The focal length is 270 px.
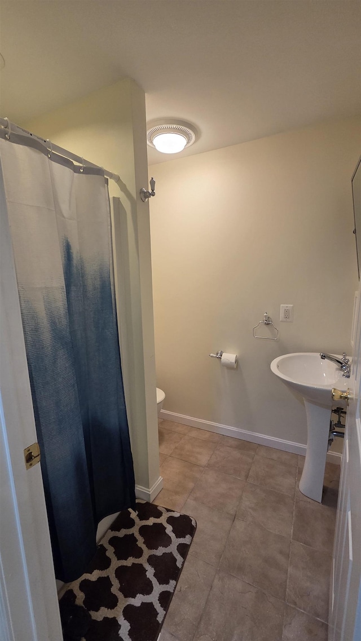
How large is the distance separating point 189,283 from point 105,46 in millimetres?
1517

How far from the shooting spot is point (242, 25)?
1.04 m

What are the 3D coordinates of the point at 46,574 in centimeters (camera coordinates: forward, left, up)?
(77, 38, -73)

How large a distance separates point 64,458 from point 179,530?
88 cm

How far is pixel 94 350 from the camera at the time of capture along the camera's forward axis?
1316mm

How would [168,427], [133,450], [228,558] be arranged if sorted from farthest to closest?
[168,427] → [133,450] → [228,558]

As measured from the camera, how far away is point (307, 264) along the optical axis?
1.89 m

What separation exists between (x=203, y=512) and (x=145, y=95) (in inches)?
94.3

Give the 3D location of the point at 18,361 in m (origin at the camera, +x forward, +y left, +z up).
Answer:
(0.65, 0.39, -0.10)

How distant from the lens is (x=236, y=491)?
69.9 inches

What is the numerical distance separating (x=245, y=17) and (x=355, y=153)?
1070mm

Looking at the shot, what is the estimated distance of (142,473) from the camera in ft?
5.57

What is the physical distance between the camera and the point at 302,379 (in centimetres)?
188

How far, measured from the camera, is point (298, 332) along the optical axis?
1.98 metres

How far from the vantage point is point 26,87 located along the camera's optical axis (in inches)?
54.4

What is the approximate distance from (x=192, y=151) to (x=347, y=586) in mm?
2430

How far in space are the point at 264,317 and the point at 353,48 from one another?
4.80 feet

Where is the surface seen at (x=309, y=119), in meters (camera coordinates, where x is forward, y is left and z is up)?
(1.69, -0.81, 1.26)

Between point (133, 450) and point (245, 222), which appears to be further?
point (245, 222)

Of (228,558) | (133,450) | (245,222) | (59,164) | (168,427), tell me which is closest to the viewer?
(59,164)

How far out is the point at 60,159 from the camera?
112 cm

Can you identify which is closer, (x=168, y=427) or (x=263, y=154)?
(x=263, y=154)

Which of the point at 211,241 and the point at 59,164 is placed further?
the point at 211,241
